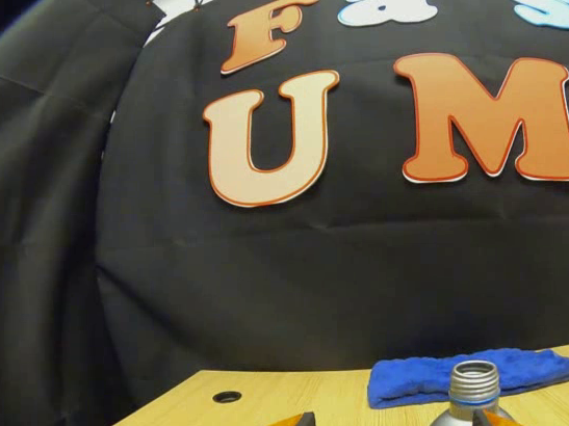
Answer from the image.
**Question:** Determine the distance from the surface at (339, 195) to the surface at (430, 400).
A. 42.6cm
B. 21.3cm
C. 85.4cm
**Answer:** A

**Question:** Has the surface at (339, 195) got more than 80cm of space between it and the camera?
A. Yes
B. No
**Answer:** B

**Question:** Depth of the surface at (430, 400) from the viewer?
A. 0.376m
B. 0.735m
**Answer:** A

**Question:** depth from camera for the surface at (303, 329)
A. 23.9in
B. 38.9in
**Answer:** A

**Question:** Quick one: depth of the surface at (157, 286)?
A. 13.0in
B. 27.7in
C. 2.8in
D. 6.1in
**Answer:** B

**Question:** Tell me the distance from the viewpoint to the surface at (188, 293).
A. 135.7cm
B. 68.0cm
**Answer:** B

